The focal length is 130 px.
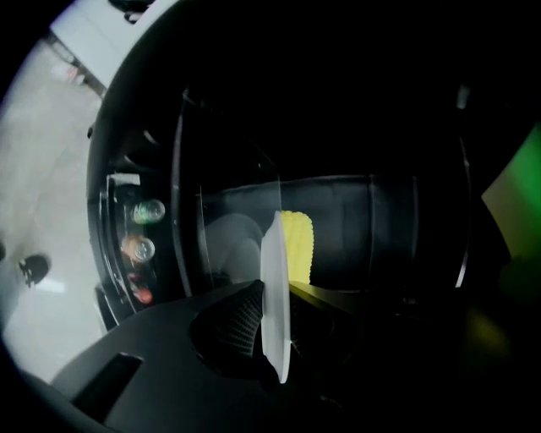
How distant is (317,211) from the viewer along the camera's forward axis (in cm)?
28.7

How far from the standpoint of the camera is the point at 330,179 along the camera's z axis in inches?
10.72

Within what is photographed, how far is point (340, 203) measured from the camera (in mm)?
270

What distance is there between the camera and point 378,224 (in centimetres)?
24.6

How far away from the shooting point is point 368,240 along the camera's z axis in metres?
0.26

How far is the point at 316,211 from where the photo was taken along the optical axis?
0.29m

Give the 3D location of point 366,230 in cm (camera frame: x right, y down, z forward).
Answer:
(22.0, 3.4, 25.7)

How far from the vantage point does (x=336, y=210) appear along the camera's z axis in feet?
0.90

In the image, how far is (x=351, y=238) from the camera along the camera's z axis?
0.27 m

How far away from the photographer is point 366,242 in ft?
0.85

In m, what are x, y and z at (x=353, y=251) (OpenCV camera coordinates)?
(0.194, 0.085, 0.268)
